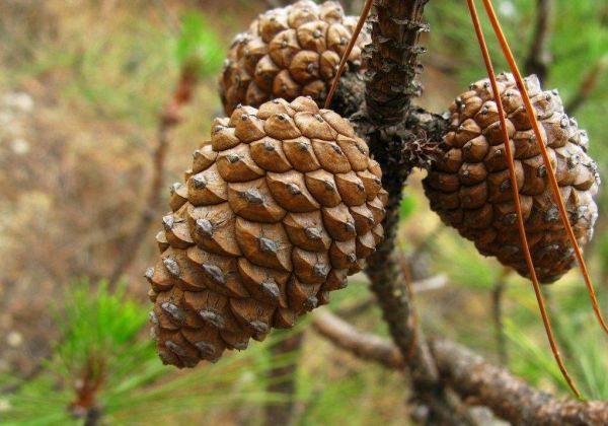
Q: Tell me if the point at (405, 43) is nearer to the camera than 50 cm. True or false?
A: true
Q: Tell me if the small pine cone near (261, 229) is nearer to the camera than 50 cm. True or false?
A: true
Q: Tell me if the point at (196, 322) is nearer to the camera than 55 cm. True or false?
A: true
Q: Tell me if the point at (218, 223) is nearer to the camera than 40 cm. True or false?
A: true
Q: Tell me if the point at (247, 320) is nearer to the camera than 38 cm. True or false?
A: true
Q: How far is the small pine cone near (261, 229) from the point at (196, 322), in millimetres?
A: 32 mm
